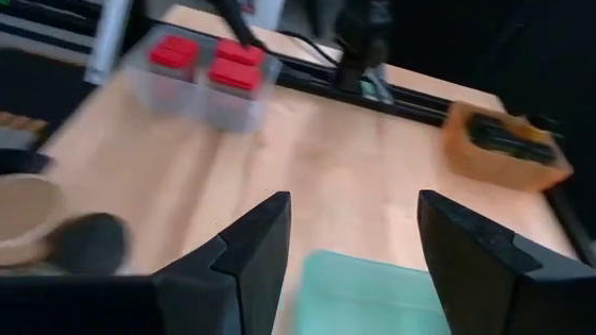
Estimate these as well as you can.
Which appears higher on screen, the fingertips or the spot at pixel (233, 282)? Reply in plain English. The fingertips are higher in the image.
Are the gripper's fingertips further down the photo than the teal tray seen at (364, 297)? Nope.
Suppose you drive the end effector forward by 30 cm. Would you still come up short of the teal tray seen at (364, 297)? nope
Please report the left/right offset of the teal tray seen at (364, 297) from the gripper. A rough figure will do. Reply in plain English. Measured sideways from the fingers, the position of the teal tray seen at (364, 297) is 0.04 m right.
